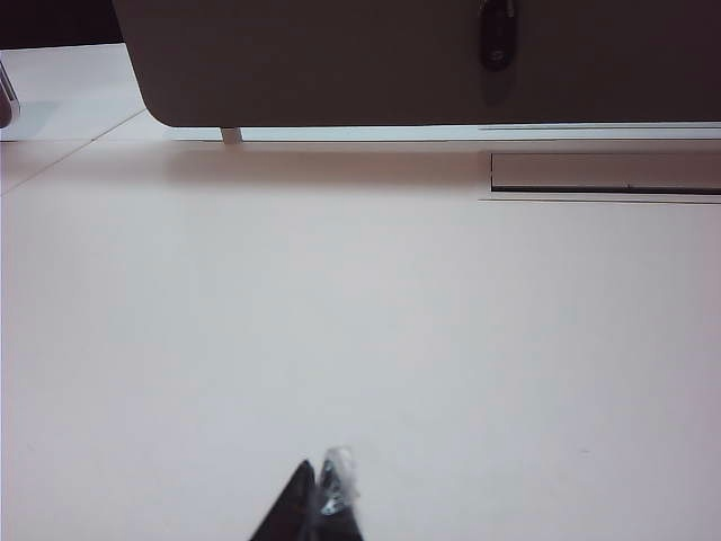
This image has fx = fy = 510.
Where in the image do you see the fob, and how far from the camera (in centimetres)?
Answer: (x=497, y=32), 50.6 cm
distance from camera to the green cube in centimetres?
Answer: I can't answer that: there isn't a green cube in the photo.
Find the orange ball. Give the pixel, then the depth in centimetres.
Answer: No orange ball in view, so I can't say.
